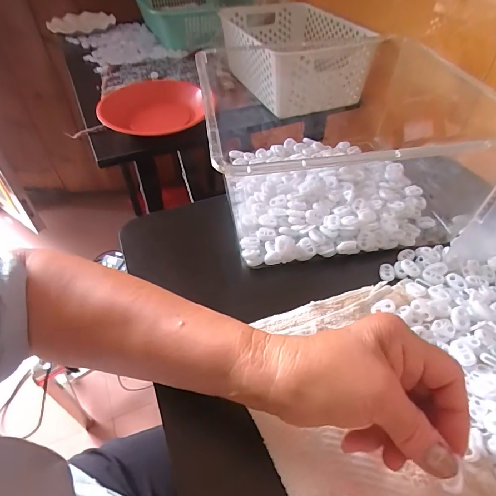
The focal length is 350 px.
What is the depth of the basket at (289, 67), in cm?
71.3
